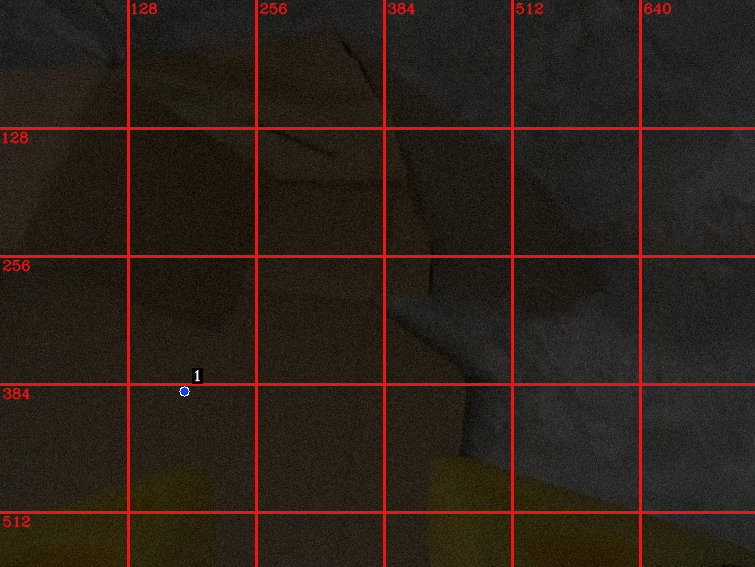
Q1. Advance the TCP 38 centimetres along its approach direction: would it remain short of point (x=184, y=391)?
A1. No

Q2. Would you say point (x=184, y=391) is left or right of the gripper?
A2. Left

